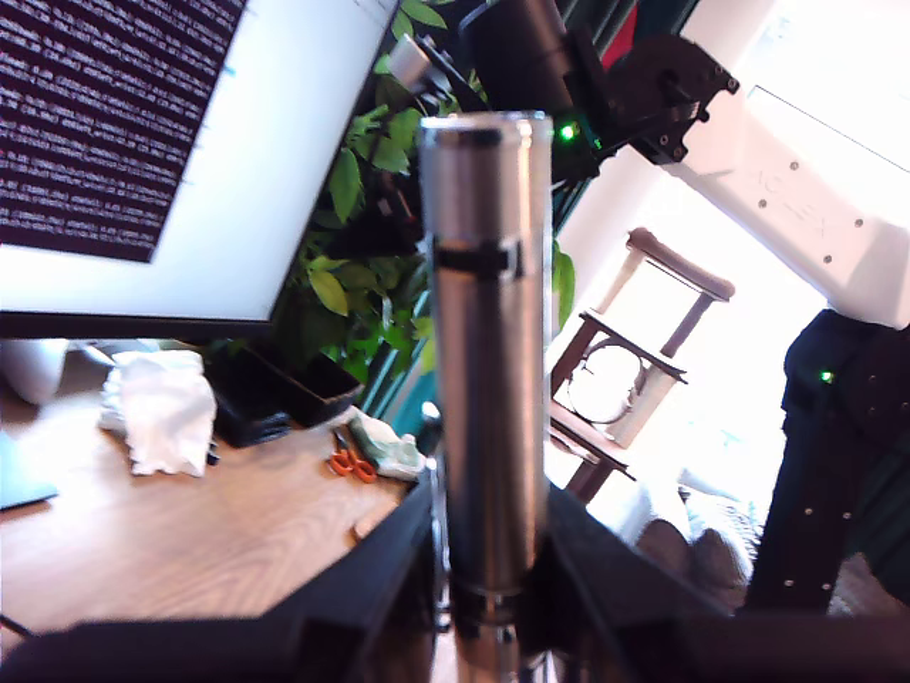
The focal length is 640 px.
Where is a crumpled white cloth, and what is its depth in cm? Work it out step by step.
Position in the image: (161, 406)
Edge pixels: (156, 475), (159, 351)
Span in the image = √((159 - 156)² + (475 - 351)²) = 124 px
Physical span ≈ 10.9 cm
Distance = focal length × physical span / span in the image = 640 × 10.9 / 124 = 56.3 cm
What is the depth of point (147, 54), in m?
0.37
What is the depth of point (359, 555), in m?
0.10
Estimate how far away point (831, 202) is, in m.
0.43
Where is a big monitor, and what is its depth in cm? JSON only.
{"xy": [158, 158], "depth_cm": 41.5}
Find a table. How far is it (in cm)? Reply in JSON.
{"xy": [172, 534], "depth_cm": 48.0}
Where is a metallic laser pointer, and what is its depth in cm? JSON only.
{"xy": [486, 343], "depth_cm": 8.7}
